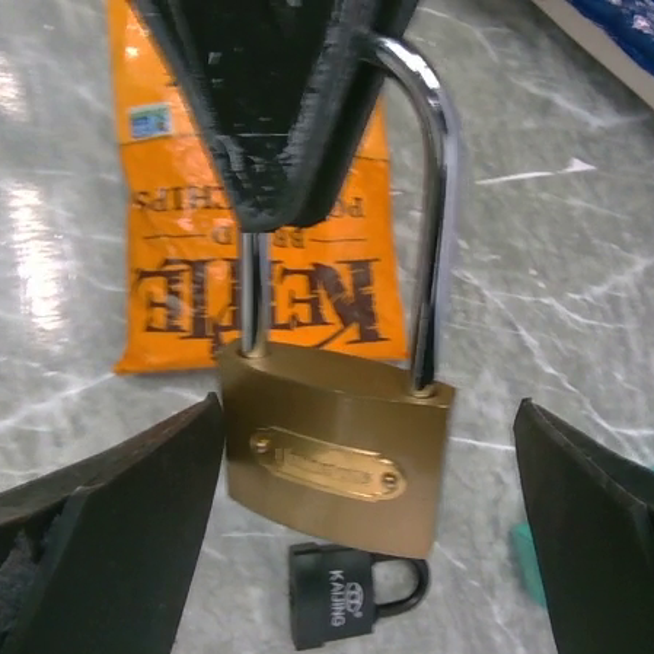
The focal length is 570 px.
| fingertips → the brass padlock near column 335, row 436 | 0.025m |
| distance from fingertips to the black padlock near column 332, row 590 | 0.219m |
